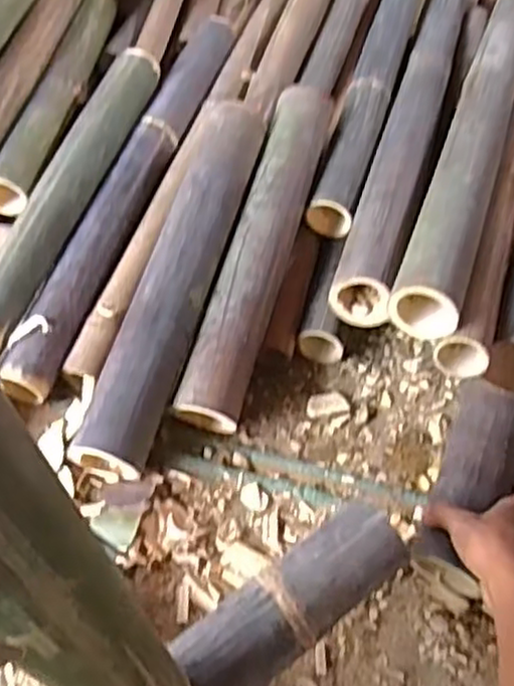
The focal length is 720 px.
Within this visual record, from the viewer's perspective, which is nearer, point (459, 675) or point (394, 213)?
point (459, 675)

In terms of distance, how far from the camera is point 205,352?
78.6 cm

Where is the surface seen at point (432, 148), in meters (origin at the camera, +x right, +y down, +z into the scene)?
(0.232, -0.258, 0.945)

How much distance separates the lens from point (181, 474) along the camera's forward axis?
2.555 feet

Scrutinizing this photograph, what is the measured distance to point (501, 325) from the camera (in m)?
0.78

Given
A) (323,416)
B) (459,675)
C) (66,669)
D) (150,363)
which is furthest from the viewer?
(323,416)

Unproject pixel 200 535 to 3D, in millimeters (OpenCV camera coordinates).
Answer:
(-57, 196, 738)

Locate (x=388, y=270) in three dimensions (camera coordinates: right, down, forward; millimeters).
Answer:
(146, -81, 793)

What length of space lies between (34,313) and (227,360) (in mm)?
224

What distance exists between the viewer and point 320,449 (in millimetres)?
817

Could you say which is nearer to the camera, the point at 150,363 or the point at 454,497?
the point at 454,497

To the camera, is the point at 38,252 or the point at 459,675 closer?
the point at 459,675

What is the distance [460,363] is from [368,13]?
679 mm

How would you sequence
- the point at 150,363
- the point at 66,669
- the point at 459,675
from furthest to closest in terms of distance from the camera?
the point at 150,363, the point at 459,675, the point at 66,669

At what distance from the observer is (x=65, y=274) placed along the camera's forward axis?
846mm

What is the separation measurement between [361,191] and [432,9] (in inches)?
18.00

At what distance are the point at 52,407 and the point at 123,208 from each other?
0.26m

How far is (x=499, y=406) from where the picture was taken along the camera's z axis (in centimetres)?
72.9

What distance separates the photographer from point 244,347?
0.79m

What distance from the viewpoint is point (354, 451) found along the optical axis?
814 millimetres

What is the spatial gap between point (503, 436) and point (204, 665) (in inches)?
14.42

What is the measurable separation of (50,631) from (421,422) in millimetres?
603

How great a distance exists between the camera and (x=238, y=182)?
88.4 cm
